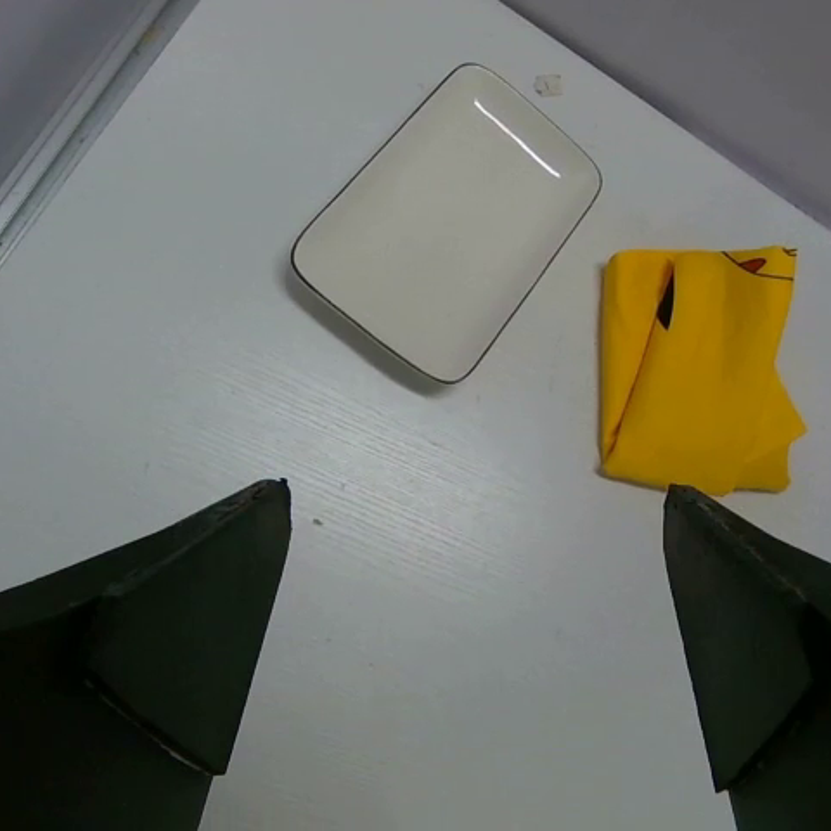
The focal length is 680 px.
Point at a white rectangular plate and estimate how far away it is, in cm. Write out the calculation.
Position in the image: (438, 238)
Edge pixels: (374, 158), (531, 286)
Size in the image = √((531 - 374)² + (286 - 158)²) = 203 px
Actual size ≈ 15.9 cm
Distance = focal length × actual size / size in the image = 680 × 15.9 / 203 = 53.3 cm
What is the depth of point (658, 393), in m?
0.558
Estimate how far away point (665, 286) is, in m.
0.588
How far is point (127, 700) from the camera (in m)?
0.087
